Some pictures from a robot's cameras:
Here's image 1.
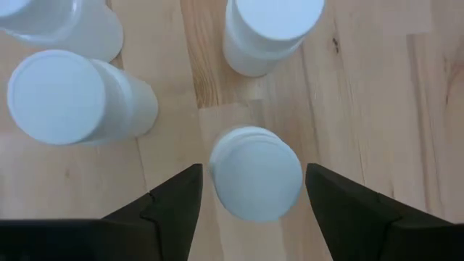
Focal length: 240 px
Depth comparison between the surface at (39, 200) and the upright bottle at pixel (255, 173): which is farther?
surface at (39, 200)
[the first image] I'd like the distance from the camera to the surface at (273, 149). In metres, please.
0.093
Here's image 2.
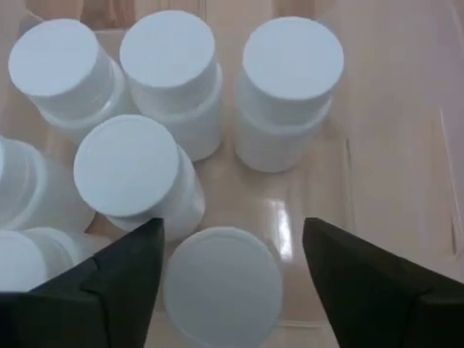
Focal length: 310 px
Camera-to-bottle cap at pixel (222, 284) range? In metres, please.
0.092
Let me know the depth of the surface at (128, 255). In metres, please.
0.073
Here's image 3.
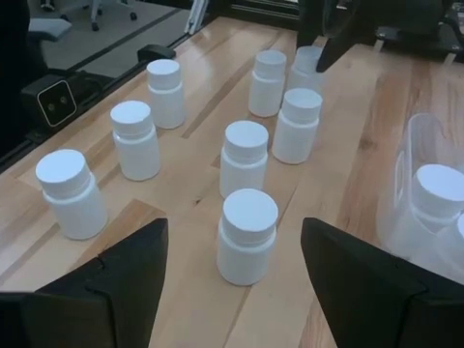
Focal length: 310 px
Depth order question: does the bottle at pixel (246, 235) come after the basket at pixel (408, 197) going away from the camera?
nope
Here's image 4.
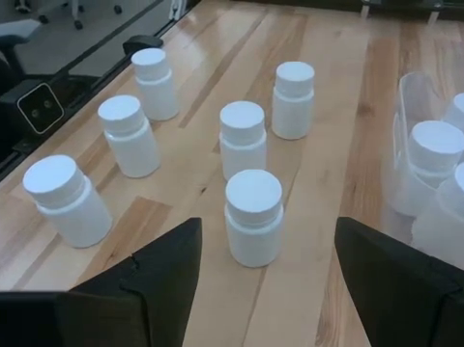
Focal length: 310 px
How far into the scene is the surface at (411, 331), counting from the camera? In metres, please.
0.065
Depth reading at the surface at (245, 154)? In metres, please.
0.259
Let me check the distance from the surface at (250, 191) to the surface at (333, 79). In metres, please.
0.274
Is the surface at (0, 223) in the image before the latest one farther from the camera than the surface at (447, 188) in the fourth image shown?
yep
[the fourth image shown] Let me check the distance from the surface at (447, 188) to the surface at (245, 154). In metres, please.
0.143
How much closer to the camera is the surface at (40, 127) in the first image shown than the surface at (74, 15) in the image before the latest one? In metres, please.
2.684
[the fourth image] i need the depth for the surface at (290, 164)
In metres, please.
0.308
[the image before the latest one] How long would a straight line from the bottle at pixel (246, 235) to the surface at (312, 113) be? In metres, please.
0.153
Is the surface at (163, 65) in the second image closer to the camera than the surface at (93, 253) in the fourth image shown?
yep
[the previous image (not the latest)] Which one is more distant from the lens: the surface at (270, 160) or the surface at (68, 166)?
surface at (270, 160)
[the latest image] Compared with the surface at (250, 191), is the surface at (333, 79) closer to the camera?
nope
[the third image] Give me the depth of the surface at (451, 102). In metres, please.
0.452
